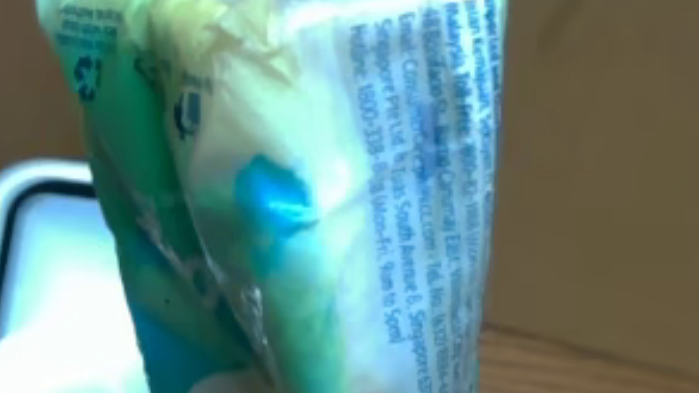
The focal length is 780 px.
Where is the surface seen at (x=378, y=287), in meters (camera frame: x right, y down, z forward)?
(0.003, 0.008, 0.072)

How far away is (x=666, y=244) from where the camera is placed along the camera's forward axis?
36.4 centimetres

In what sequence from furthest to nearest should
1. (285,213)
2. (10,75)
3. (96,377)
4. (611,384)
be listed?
(611,384) → (10,75) → (96,377) → (285,213)

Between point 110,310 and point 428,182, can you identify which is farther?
point 110,310

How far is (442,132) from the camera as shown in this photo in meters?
0.07

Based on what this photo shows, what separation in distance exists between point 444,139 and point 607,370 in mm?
385

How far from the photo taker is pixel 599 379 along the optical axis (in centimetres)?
41.4

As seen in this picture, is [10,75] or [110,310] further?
[10,75]

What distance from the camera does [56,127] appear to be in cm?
35.1

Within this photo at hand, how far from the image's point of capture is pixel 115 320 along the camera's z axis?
27.4cm

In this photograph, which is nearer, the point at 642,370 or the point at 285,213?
the point at 285,213

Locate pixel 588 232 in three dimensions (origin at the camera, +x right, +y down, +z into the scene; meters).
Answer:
(0.113, 0.017, 0.364)

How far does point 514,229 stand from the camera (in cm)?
36.8

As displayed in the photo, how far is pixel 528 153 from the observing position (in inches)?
12.98

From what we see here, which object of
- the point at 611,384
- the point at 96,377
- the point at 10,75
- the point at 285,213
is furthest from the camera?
the point at 611,384

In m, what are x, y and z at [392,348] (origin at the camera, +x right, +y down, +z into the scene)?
(0.004, 0.015, 0.074)

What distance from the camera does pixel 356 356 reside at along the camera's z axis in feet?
0.24

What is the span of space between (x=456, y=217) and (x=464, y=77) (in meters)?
0.01

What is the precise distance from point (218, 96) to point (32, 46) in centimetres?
28.4

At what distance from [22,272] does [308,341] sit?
227 millimetres

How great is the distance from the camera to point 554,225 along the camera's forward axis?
0.36 meters

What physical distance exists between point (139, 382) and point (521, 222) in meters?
0.19

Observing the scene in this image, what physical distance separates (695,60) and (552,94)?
54mm
